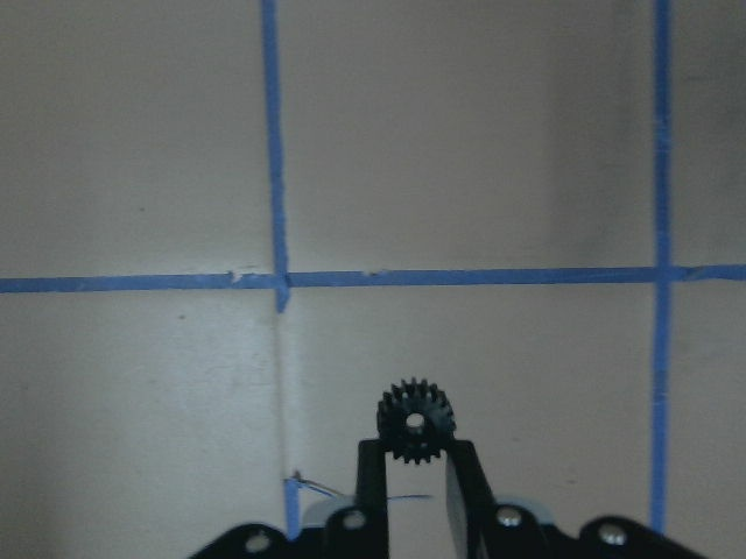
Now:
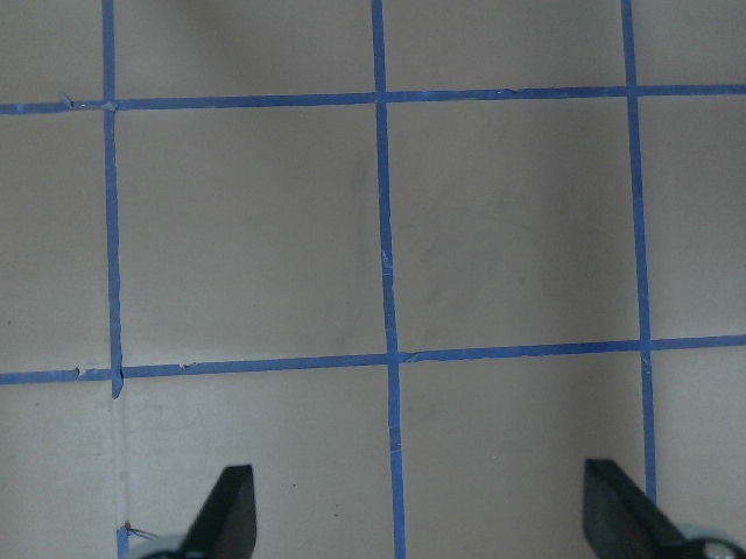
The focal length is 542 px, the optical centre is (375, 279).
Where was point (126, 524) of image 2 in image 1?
[296, 474]
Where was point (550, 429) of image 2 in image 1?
out of view
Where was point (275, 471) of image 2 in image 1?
[488, 418]
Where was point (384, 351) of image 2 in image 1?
[650, 263]
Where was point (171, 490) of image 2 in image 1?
[352, 435]
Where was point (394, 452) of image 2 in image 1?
[654, 402]
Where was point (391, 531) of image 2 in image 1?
[640, 505]
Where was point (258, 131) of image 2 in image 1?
out of view
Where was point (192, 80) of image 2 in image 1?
out of view
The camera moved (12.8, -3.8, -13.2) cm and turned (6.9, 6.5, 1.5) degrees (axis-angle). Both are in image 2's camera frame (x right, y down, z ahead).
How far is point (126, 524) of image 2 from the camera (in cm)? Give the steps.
In image 1: (296, 474)
Lens distortion: small
With the camera's turn undone = (296, 474) rotated by (-6.9, -6.5, -1.5) degrees = (232, 560)
Parallax in x = 232 - 126 = 106 px
Pixels from centre = 232 - 375 = -143 px
Depth = (focal length * move right - pixels from centre * move ahead) / parallax = (542 * 12.8 - (-143) * (-13.2)) / 106 = (6937.6 - 1887.6) / 106 = 5050 / 106 = 47.6 cm
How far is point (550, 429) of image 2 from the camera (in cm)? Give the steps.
In image 1: out of view, so can't triangulate
Depth by eye: about 50.4 cm
